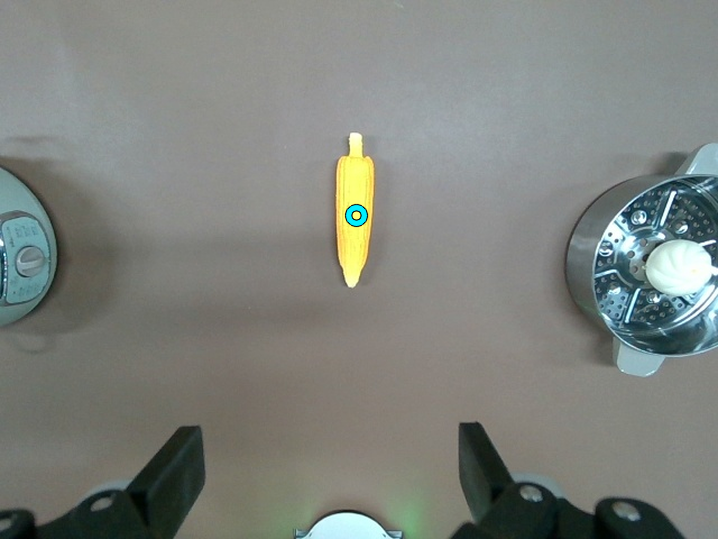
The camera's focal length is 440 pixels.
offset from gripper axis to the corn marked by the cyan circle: right: 0.3 inches / up: 3.4 inches
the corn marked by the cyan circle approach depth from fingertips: 16.7 inches
